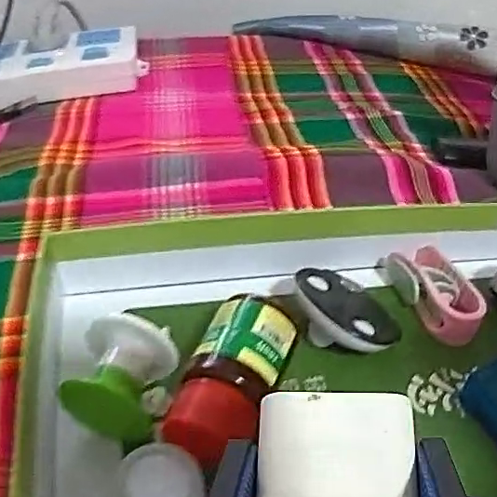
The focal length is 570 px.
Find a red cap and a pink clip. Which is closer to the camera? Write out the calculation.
Red cap: at (210, 412), depth: about 16.7 cm
Pink clip: at (449, 307), depth: about 22.6 cm
Comparison: 16.7 < 22.6
Closer: red cap
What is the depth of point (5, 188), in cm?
27.0
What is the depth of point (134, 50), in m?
0.36
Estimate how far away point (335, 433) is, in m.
0.11
